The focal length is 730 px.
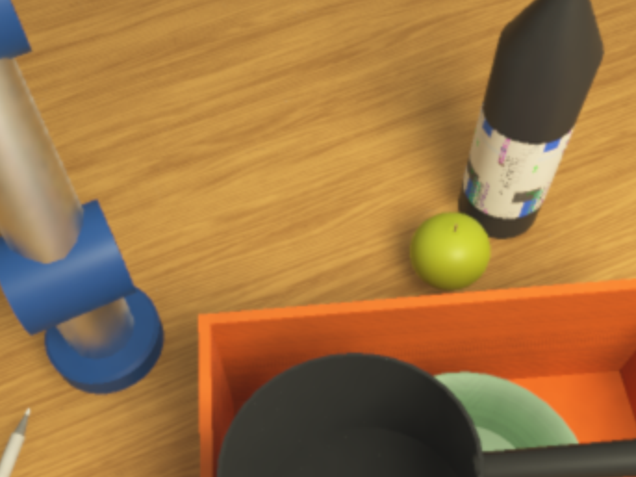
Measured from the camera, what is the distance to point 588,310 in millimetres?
622

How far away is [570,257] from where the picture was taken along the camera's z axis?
2.673 ft

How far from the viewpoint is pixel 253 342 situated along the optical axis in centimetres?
61.6

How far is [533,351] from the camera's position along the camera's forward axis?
68.1cm

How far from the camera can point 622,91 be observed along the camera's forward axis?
0.951 meters

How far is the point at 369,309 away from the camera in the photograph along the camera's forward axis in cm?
58.8
